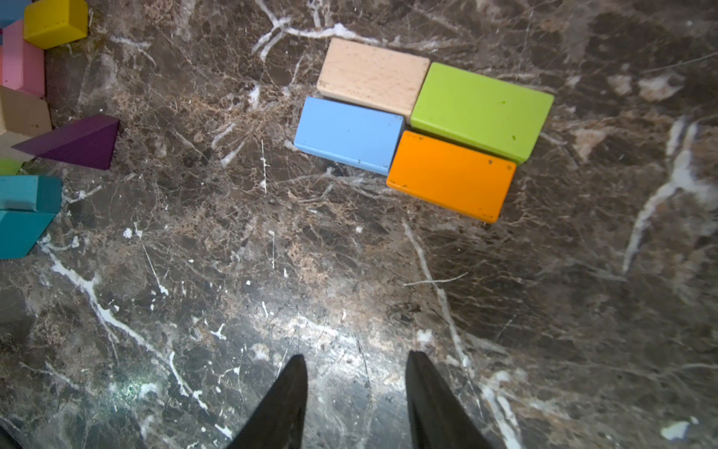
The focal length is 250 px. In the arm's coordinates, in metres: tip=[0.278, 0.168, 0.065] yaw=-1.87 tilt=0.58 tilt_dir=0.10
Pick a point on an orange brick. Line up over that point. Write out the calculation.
Orange brick: pixel (460, 178)
Where the gripper would land: (382, 321)
Error right in the picture ≈ 0.042 m
Error up in the picture ≈ 0.074 m
Picture right, in the arm's axes = (cos(yaw), sin(yaw)) = (cos(-1.87), sin(-1.87)) = (-0.295, -0.956)
Picture up, in the arm's axes = (-sin(yaw), cos(yaw)) = (0.956, -0.295)
Move = error right · picture right + error up · picture up = 0.042 · (-0.295, -0.956) + 0.074 · (0.956, -0.295) = (0.058, -0.062) m
Target = tip + move = (0.278, 0.168) + (0.058, -0.062) = (0.336, 0.106) m
Distance to move = √(0.058² + (-0.062)²) = 0.085 m
Lined up already (within 0.02 m)? 0.085 ≥ 0.02, so no
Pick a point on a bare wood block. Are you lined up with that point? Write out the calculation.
Bare wood block: pixel (372, 77)
Where the gripper would land: (382, 321)
Error right in the picture ≈ -0.003 m
Error up in the picture ≈ 0.129 m
Picture right, in the arm's axes = (cos(yaw), sin(yaw)) = (cos(-1.87), sin(-1.87)) = (-0.295, -0.956)
Picture up, in the arm's axes = (-sin(yaw), cos(yaw)) = (0.956, -0.295)
Move = error right · picture right + error up · picture up = -0.003 · (-0.295, -0.956) + 0.129 · (0.956, -0.295) = (0.124, -0.035) m
Target = tip + move = (0.278, 0.168) + (0.124, -0.035) = (0.402, 0.133) m
Distance to move = √(0.124² + (-0.035)²) = 0.129 m
Lined up (within 0.02 m)? 0.129 ≥ 0.02, so no
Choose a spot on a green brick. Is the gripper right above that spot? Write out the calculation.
Green brick: pixel (484, 113)
Where the gripper would land: (382, 321)
Error right in the picture ≈ 0.054 m
Error up in the picture ≈ 0.103 m
Picture right, in the arm's axes = (cos(yaw), sin(yaw)) = (cos(-1.87), sin(-1.87)) = (-0.295, -0.956)
Picture up, in the arm's axes = (-sin(yaw), cos(yaw)) = (0.956, -0.295)
Move = error right · picture right + error up · picture up = 0.054 · (-0.295, -0.956) + 0.103 · (0.956, -0.295) = (0.083, -0.082) m
Target = tip + move = (0.278, 0.168) + (0.083, -0.082) = (0.361, 0.086) m
Distance to move = √(0.083² + (-0.082)²) = 0.117 m
Lined up (within 0.02 m)? 0.117 ≥ 0.02, so no
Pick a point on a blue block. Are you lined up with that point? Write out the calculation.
Blue block: pixel (350, 134)
Where the gripper would land: (382, 321)
Error right in the picture ≈ -0.016 m
Error up in the picture ≈ 0.100 m
Picture right, in the arm's axes = (cos(yaw), sin(yaw)) = (cos(-1.87), sin(-1.87)) = (-0.295, -0.956)
Picture up, in the arm's axes = (-sin(yaw), cos(yaw)) = (0.956, -0.295)
Move = error right · picture right + error up · picture up = -0.016 · (-0.295, -0.956) + 0.100 · (0.956, -0.295) = (0.100, -0.014) m
Target = tip + move = (0.278, 0.168) + (0.100, -0.014) = (0.378, 0.154) m
Distance to move = √(0.100² + (-0.014)²) = 0.101 m
Lined up (within 0.02 m)? 0.101 ≥ 0.02, so no
